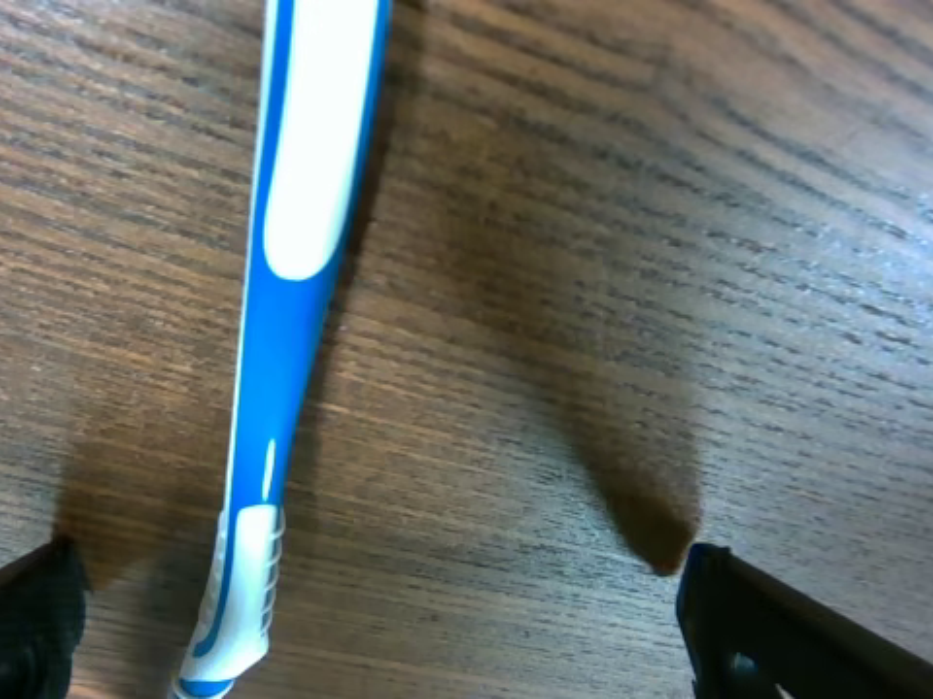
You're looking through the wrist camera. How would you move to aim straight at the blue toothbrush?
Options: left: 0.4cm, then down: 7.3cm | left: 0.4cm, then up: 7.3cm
left: 0.4cm, then up: 7.3cm
